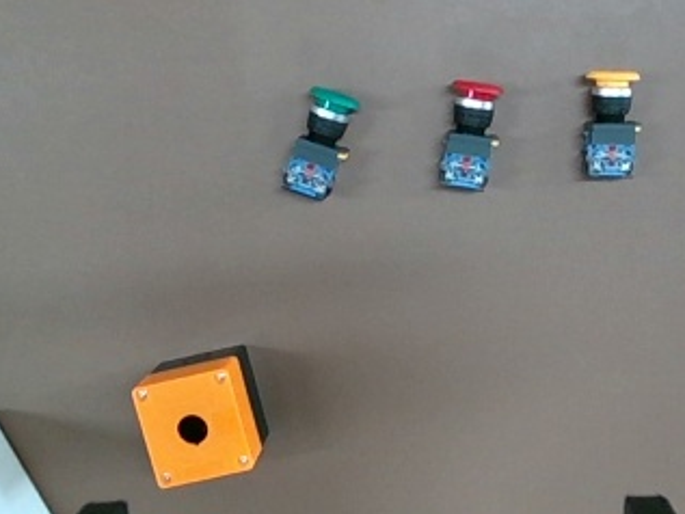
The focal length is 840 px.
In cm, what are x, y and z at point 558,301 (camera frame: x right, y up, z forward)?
(16.7, -3.4, 63.7)

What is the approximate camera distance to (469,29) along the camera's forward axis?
60.8 centimetres

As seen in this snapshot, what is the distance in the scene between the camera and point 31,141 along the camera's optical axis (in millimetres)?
659

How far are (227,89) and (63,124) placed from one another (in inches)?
5.06

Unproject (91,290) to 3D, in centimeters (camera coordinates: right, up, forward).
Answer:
(-19.2, -2.5, 67.5)

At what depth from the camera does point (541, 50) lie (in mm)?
605

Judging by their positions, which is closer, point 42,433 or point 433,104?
point 433,104

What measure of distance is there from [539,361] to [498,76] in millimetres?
223

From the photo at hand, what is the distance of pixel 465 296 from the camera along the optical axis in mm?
644

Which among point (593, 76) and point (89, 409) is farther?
point (89, 409)

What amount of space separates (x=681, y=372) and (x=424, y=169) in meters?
0.257

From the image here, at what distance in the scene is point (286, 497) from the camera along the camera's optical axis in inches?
27.10

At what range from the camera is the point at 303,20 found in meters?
0.620

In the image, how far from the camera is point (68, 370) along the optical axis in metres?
0.688

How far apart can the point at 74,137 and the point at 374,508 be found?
37.3 cm

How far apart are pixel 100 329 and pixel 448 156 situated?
304mm

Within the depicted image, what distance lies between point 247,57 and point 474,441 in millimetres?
346

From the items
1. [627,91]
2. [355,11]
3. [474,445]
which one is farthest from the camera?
[474,445]

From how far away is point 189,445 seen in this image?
2.039 feet

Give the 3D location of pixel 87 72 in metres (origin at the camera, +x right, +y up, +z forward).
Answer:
(-0.191, 0.140, 0.645)

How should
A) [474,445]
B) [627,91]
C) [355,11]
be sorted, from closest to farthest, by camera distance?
[627,91]
[355,11]
[474,445]

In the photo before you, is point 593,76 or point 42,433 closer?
point 593,76

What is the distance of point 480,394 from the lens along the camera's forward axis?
2.154 feet
